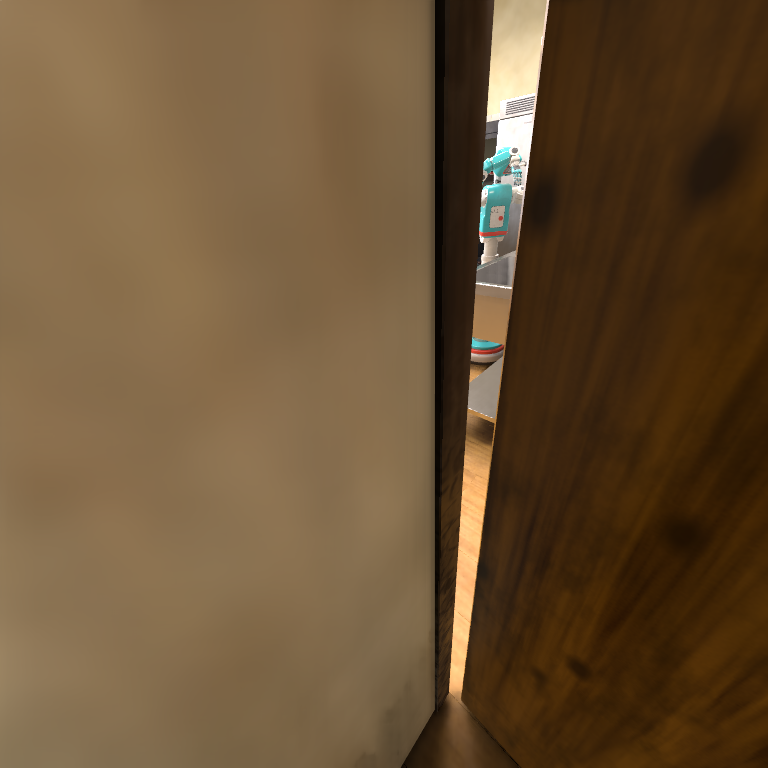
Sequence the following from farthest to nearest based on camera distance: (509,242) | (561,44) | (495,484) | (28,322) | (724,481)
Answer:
(509,242) → (495,484) → (724,481) → (561,44) → (28,322)

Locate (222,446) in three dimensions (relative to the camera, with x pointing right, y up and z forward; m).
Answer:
(-0.100, -0.039, 0.201)

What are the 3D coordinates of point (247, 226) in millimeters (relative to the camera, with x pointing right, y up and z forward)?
(-72, 83, 171)

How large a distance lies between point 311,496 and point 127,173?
0.765 feet

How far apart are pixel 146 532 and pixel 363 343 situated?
0.183 metres

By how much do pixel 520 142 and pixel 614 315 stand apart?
15.162ft

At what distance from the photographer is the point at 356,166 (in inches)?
8.15

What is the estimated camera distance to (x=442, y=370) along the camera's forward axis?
1.143ft

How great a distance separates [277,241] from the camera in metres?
0.185

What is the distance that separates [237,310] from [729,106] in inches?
11.94

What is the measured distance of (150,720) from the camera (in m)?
0.226

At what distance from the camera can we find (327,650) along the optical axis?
14.84 inches

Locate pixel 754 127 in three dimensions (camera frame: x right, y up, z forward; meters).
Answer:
(0.209, 0.144, 0.183)

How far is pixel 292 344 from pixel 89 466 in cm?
11.9

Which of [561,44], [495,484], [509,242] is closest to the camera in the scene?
[561,44]

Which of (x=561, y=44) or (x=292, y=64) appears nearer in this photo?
(x=292, y=64)

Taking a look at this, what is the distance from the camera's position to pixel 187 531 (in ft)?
0.661

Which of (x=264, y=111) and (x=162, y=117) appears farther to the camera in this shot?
(x=264, y=111)

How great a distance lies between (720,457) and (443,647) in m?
0.741

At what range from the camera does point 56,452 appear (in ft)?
0.472

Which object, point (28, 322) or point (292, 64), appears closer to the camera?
point (28, 322)

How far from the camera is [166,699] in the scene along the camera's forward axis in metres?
0.230

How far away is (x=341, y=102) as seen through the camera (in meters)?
0.187
